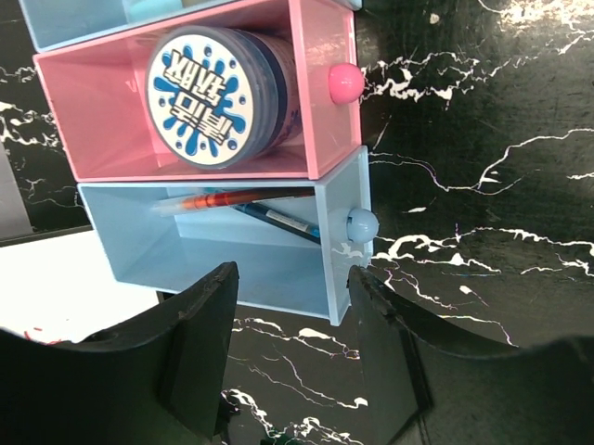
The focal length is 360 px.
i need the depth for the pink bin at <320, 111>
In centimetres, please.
15.6 centimetres from the camera.
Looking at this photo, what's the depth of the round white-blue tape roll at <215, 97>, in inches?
Roughly 6.4 inches.
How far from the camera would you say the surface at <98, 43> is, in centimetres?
17.9 centimetres or so.
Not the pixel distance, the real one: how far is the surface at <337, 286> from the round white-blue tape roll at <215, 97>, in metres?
0.105 metres or so.
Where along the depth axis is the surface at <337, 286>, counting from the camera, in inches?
Estimated at 6.9 inches.
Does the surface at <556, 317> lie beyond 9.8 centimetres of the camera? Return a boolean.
True
